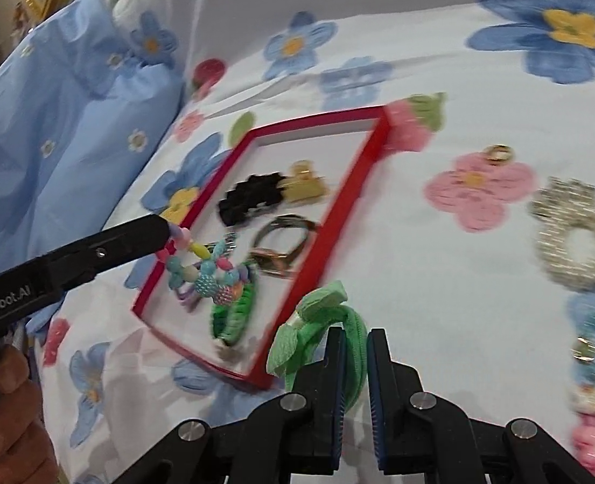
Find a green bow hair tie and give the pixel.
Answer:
[316,332]

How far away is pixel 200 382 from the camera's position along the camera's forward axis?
246mm

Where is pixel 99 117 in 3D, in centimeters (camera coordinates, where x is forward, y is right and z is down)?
(63.6, -47.3, -28.5)

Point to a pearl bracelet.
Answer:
(577, 241)

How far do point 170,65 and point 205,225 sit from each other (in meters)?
0.527

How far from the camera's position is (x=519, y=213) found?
18.5cm

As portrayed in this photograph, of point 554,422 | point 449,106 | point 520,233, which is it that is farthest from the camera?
point 449,106

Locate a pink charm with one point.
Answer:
(590, 446)

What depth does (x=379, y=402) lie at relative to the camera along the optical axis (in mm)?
77

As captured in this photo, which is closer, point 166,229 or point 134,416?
point 166,229

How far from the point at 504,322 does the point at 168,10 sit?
783 mm

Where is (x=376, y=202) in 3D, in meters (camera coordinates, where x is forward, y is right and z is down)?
(0.266, 0.064, -0.032)

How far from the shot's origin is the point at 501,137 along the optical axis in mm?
227

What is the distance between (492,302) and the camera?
0.537 ft

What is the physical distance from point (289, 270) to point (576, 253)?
0.695 feet

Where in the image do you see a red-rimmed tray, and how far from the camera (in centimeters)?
(356, 189), 27.7 centimeters

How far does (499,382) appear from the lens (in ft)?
0.439

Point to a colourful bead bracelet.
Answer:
(208, 273)

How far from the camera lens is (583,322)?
4.84 inches

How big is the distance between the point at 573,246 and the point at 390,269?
0.124m

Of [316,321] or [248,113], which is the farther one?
[248,113]

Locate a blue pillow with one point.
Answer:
[71, 109]

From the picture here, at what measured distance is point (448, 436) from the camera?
0.190ft
